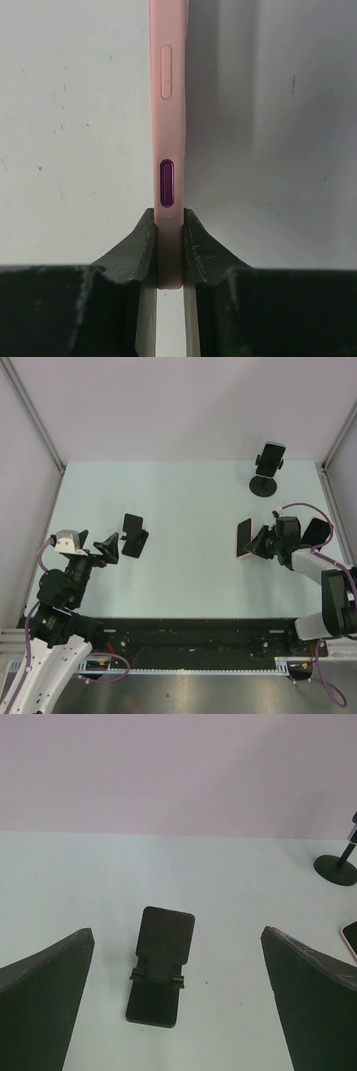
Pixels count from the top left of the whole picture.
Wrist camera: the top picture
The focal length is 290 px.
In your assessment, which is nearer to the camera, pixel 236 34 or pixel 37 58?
pixel 236 34

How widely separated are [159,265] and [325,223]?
85 mm

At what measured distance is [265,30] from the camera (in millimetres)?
139

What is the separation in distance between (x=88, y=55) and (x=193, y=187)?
0.12m

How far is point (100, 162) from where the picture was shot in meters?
0.22

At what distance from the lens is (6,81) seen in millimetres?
271

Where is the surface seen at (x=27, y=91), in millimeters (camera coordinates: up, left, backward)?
(78, 135, -255)

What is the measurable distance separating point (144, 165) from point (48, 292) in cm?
16.7

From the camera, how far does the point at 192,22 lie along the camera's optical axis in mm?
158

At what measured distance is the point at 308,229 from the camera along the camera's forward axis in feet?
0.48

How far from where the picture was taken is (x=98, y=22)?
19.4 cm

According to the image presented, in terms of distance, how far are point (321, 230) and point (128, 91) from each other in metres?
0.14

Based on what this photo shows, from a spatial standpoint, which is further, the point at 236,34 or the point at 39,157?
the point at 39,157

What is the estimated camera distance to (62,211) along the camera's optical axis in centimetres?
26.4

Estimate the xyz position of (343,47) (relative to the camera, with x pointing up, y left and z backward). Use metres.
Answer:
(0.055, -0.070, -0.124)

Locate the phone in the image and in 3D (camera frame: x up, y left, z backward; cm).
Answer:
(169, 112), at (2.3, 0.3, -10.3)

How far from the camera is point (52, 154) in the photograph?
25.3 cm

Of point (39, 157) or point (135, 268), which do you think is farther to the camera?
point (39, 157)
